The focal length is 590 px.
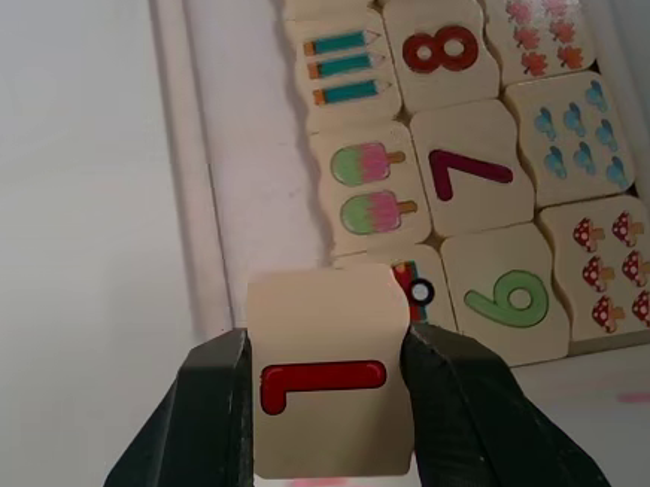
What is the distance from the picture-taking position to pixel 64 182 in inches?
6.54

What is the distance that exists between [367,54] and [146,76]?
6.5 centimetres

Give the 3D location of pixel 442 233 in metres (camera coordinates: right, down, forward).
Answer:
(0.031, -0.003, 0.160)

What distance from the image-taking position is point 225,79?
0.17 metres

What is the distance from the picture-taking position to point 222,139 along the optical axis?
0.554ft

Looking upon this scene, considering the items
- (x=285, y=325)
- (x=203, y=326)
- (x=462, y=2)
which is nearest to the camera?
(x=285, y=325)

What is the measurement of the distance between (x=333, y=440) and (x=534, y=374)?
0.08 metres

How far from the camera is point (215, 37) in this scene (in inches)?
6.96

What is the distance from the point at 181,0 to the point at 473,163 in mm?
100

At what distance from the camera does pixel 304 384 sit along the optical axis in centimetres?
9.4

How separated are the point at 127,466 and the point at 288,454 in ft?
0.11

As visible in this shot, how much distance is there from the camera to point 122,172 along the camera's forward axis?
16.7 cm

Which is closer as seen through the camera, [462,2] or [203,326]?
[203,326]

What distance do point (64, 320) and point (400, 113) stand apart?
0.11m

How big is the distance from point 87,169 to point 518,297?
0.12 meters

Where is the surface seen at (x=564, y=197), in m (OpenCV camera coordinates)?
(0.064, -0.012, 0.164)

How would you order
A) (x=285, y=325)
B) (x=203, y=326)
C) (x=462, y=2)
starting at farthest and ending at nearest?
(x=462, y=2) > (x=203, y=326) > (x=285, y=325)

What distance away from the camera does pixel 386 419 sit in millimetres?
95

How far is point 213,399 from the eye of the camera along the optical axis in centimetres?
7.3

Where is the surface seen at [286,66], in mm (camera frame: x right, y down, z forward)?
(-11, -51, 174)

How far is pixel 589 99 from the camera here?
17.1 centimetres

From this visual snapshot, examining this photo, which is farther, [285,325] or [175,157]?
[175,157]

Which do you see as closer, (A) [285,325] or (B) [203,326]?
(A) [285,325]
